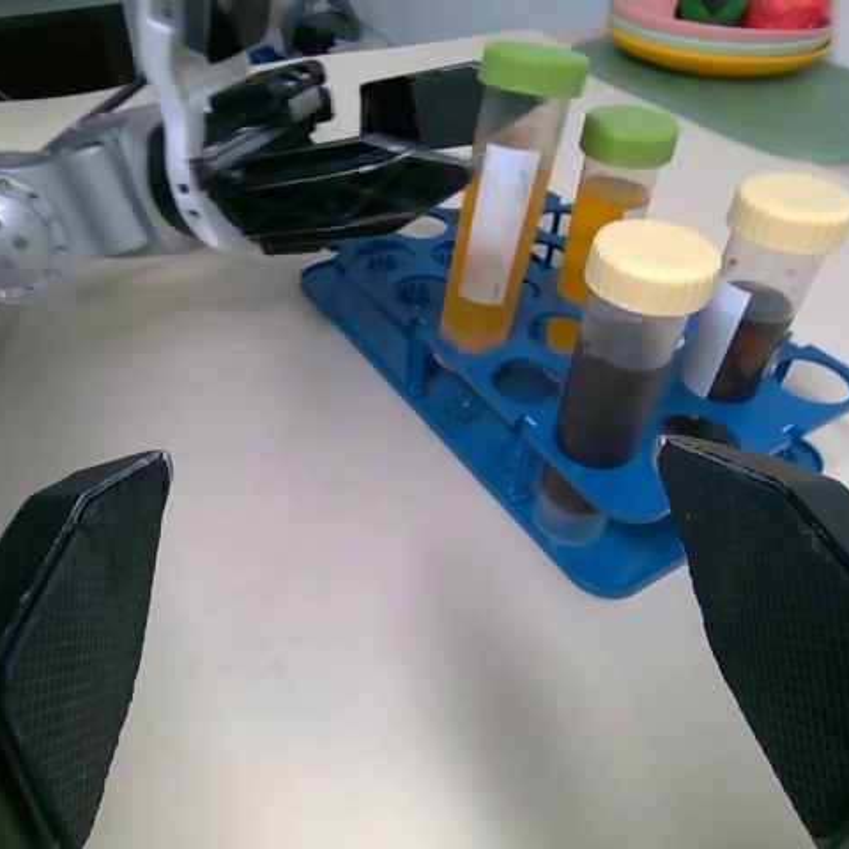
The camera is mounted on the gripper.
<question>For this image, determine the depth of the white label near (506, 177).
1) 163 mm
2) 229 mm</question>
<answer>2</answer>
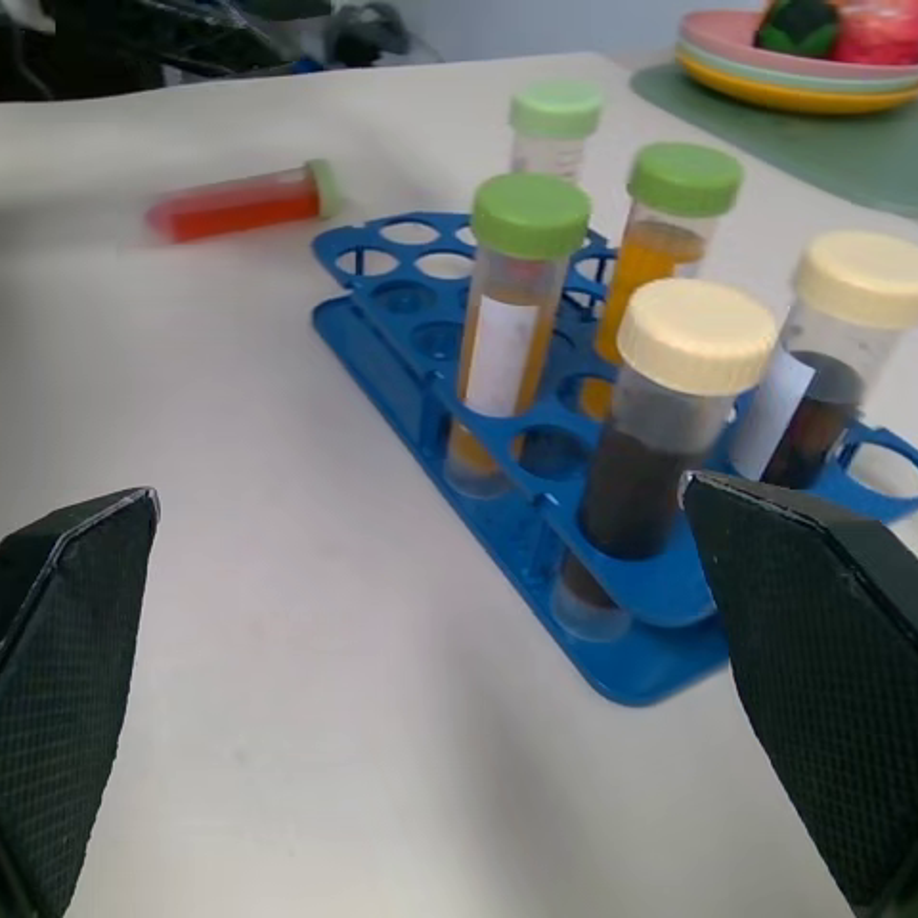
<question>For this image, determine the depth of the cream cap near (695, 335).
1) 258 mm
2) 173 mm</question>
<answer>2</answer>
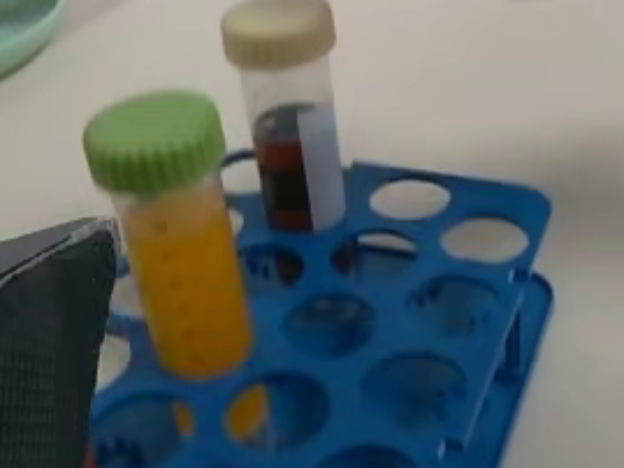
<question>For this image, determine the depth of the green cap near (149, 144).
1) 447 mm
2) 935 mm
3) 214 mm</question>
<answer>3</answer>
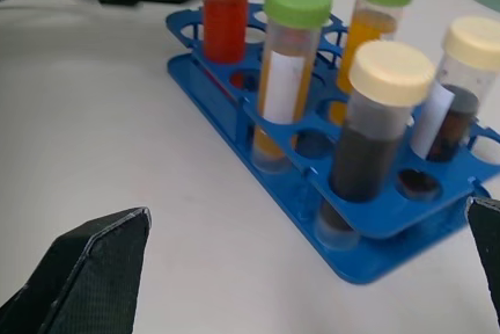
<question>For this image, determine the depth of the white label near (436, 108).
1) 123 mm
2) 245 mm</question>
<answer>2</answer>
